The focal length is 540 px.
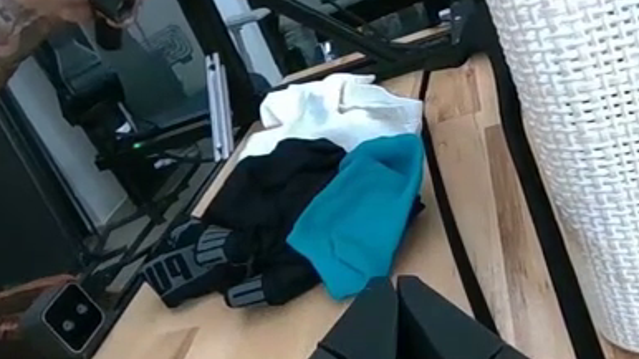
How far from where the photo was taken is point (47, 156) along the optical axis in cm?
243.3

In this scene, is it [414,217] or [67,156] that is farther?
[67,156]

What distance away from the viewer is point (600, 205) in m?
0.192

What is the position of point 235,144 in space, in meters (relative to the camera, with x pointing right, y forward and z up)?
(-0.110, 0.729, 0.046)

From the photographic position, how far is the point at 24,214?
2360 millimetres

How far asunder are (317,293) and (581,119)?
0.805 feet

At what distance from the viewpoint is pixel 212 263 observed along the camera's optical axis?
1.323 ft

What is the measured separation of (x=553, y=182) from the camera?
20.1 cm

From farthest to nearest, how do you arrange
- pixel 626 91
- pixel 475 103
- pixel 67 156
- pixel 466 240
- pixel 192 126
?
pixel 67 156, pixel 192 126, pixel 475 103, pixel 466 240, pixel 626 91

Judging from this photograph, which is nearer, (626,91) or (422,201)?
(626,91)

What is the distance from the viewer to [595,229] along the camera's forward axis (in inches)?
7.83

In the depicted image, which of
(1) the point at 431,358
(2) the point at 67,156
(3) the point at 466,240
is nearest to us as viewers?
(1) the point at 431,358

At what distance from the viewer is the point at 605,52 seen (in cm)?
15.9

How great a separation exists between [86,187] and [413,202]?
8.558 feet

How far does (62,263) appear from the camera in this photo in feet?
8.009

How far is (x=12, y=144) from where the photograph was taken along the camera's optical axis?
2.250 metres

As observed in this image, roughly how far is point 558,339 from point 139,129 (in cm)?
74.7

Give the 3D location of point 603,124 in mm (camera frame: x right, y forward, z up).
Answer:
(94, 173, 18)

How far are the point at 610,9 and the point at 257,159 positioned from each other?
1.106 feet

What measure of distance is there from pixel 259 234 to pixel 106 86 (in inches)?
20.23

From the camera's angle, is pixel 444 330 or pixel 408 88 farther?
pixel 408 88

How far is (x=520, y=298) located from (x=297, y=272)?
155 millimetres

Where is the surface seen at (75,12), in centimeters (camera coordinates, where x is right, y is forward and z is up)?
(-23.8, 54.5, 16.3)
